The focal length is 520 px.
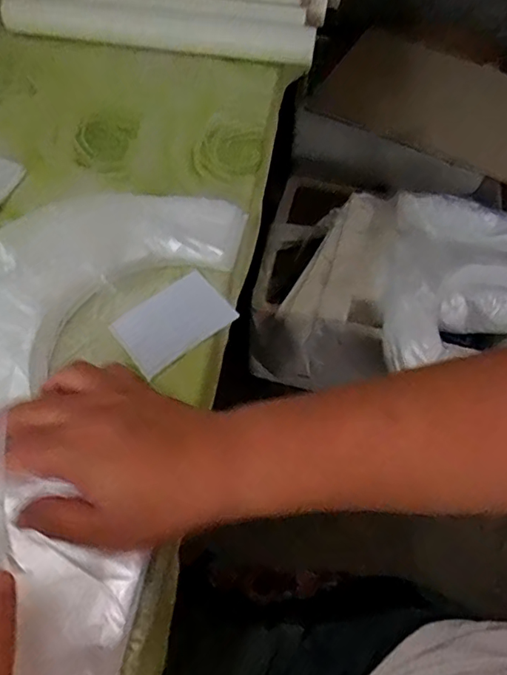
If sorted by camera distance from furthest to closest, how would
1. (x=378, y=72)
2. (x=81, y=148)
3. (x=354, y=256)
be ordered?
(x=378, y=72) > (x=354, y=256) > (x=81, y=148)

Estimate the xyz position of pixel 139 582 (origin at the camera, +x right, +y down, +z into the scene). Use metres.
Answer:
(-0.066, 0.142, 0.311)

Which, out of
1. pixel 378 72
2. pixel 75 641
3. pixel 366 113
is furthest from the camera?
pixel 366 113

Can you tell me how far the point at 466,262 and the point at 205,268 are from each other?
608 millimetres

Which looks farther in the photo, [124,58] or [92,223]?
[124,58]

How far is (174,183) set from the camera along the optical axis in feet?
1.613

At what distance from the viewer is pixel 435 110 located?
1133 millimetres

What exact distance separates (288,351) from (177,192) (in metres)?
0.472

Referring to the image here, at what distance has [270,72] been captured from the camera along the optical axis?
1.851 ft

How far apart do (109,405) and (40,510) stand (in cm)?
6.9

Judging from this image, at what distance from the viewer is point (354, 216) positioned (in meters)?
0.916

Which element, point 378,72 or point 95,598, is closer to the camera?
point 95,598

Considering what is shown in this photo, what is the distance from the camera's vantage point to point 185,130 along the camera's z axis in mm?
524

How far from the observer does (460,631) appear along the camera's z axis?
15.10 inches

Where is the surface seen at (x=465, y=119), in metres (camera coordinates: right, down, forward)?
(0.455, -0.470, 1.106)

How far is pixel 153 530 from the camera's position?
284 millimetres

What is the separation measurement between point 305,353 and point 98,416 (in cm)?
62.3

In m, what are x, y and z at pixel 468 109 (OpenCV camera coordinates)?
(0.448, -0.475, 1.070)

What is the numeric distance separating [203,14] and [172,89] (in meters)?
0.096

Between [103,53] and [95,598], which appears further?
[103,53]

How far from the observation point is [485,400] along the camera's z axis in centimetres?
30.2

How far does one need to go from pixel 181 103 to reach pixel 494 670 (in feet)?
1.775

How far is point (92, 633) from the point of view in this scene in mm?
295
